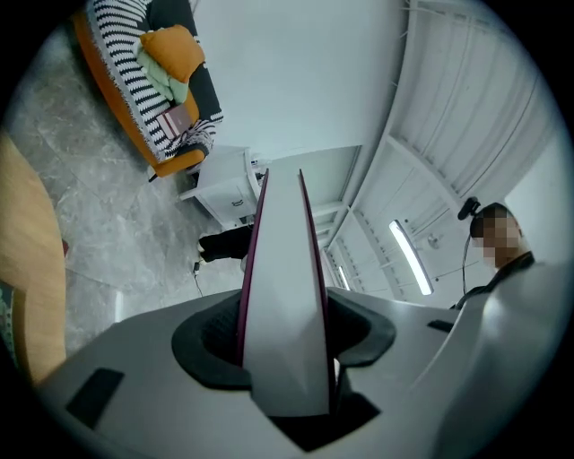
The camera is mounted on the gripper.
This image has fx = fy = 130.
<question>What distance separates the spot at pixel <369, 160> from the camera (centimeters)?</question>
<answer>205.2</answer>
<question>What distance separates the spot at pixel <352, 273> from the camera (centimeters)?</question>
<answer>388.3</answer>
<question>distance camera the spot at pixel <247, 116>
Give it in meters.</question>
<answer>1.117</answer>
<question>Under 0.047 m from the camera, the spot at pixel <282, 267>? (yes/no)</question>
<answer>no</answer>
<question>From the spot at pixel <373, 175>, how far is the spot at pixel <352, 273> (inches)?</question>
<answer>119.9</answer>
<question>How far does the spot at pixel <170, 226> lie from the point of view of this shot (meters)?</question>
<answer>0.974</answer>
